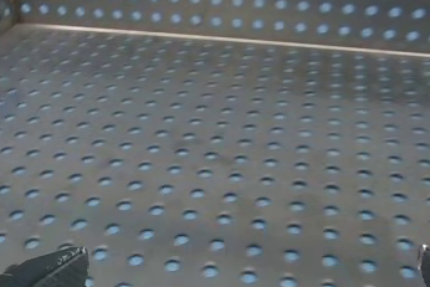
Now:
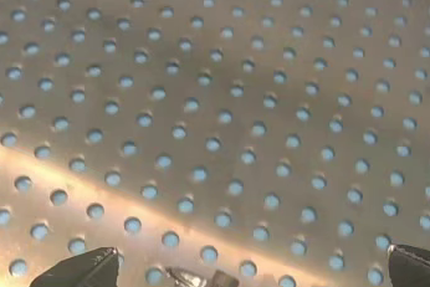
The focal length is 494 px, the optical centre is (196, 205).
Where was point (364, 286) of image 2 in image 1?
out of view
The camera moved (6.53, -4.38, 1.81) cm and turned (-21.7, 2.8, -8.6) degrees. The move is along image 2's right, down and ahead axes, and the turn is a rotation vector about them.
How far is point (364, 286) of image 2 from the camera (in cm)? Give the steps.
Same point in image 1: out of view, so can't triangulate
Estimated depth: about 22.3 cm
